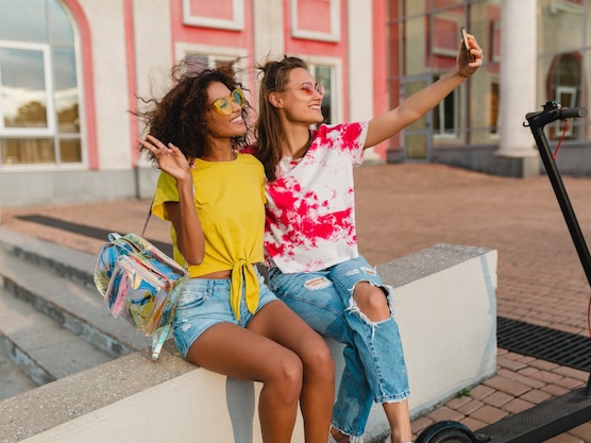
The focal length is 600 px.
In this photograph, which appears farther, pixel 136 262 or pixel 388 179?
pixel 388 179

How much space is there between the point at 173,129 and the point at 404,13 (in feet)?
68.7

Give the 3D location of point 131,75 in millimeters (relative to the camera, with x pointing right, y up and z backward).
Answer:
(-4005, 3552, -14732)

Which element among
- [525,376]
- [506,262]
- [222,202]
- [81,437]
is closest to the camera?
[81,437]

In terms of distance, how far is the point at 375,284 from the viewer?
94.0 inches

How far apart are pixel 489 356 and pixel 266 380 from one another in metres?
1.82

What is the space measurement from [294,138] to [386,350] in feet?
3.42

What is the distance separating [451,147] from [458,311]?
17.9m

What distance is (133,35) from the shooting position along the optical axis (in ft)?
48.0

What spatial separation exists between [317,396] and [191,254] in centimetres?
69

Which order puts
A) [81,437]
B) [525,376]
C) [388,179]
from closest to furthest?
1. [81,437]
2. [525,376]
3. [388,179]

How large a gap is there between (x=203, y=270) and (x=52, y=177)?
12.7 metres

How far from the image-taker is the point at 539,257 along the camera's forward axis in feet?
20.7

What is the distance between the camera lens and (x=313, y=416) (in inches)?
83.2

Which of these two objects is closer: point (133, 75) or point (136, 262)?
point (136, 262)

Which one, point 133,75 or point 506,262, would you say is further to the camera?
point 133,75

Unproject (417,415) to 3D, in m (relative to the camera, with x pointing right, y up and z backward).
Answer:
(0.61, -0.97, -3.01)

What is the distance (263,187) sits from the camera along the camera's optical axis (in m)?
2.59

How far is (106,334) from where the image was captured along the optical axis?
401 centimetres

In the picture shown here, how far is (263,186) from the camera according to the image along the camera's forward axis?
2.59 m

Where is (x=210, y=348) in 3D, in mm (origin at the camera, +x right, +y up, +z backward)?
(-295, -445, -2104)

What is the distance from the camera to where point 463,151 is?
19867mm

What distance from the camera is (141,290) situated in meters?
2.07
